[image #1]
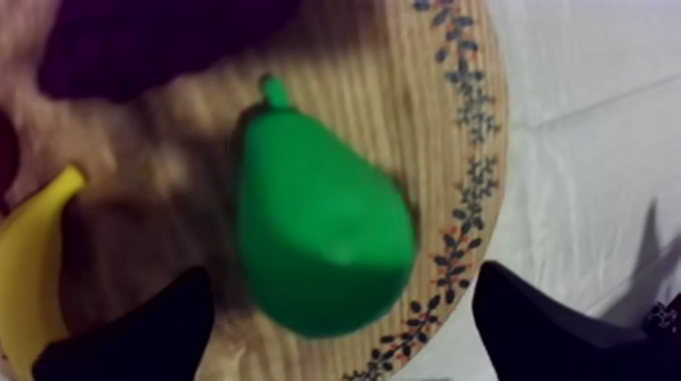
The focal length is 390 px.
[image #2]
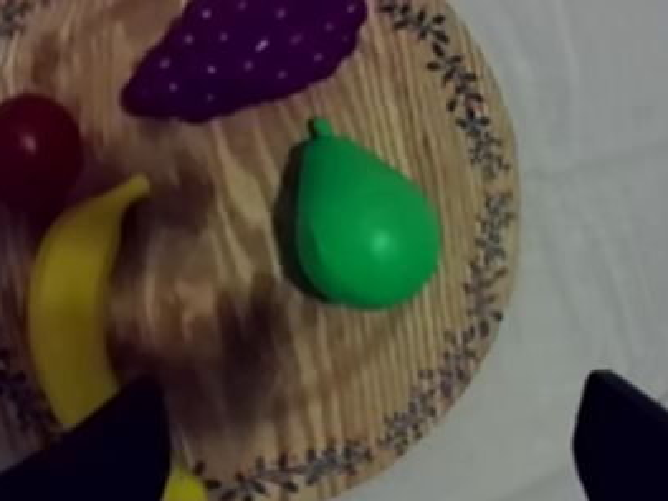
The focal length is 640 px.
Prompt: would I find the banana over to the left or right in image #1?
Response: left

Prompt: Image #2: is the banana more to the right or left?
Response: left

